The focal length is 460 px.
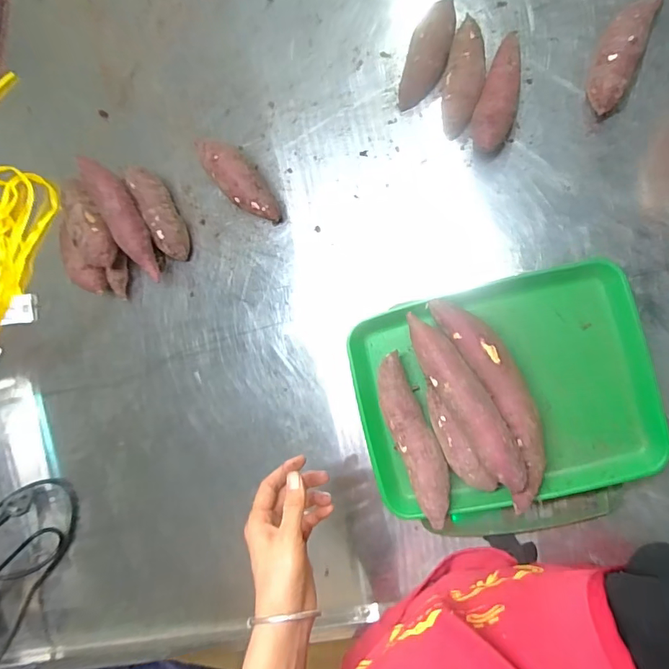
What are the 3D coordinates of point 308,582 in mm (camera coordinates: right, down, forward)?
(-20, 228, 439)

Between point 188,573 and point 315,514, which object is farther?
point 188,573

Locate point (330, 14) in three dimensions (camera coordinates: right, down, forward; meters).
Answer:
(-0.001, -0.436, 0.616)

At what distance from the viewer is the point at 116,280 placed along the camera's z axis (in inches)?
26.61

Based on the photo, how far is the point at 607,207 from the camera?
52.5 cm

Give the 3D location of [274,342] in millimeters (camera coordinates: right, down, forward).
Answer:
(-77, 10, 647)

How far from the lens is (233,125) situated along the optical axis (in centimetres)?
66.0

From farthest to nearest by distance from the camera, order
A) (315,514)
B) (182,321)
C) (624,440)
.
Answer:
(182,321), (315,514), (624,440)

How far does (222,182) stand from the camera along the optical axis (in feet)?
2.01

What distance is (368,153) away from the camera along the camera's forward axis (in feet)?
1.99

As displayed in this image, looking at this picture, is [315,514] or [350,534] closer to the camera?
[315,514]

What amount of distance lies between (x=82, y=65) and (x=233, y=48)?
239mm

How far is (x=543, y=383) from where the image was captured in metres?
0.46

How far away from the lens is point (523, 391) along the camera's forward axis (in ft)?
1.38

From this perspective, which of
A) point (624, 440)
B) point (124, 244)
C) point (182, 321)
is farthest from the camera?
point (182, 321)

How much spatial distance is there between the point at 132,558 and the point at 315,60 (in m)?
0.72

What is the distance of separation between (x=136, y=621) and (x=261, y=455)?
0.29m

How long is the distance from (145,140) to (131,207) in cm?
14.8

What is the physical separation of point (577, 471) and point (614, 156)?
1.239 ft

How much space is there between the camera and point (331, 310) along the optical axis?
0.63 m

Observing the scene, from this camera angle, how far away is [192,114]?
68.1 cm

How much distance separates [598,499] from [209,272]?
22.57 inches

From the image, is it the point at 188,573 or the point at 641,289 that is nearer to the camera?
the point at 641,289
